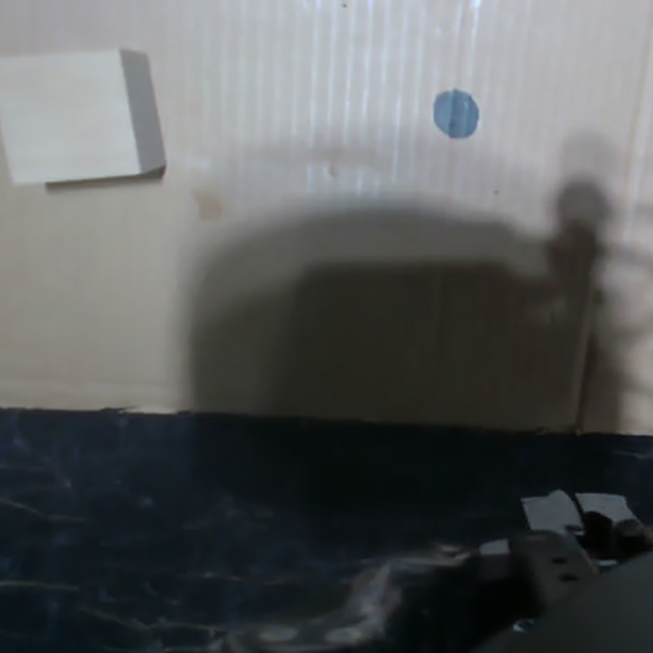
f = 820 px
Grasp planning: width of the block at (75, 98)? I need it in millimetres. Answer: 61 millimeters
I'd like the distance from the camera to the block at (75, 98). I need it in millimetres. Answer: 319 millimeters
